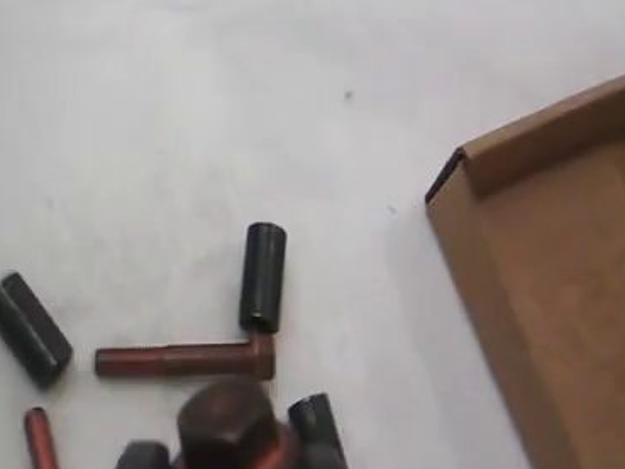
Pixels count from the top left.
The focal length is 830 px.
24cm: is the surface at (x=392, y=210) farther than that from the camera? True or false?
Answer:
True.
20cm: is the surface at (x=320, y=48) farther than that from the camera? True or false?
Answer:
True.
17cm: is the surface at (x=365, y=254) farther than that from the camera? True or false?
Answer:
True.
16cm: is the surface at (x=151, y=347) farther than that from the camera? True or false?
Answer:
True.
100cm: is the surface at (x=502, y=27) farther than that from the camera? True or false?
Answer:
False.
